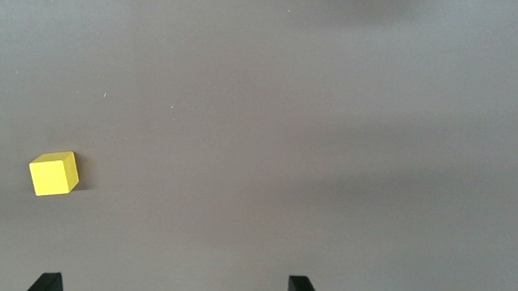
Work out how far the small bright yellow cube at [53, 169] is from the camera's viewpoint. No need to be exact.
54 cm

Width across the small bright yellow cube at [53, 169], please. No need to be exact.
6 cm

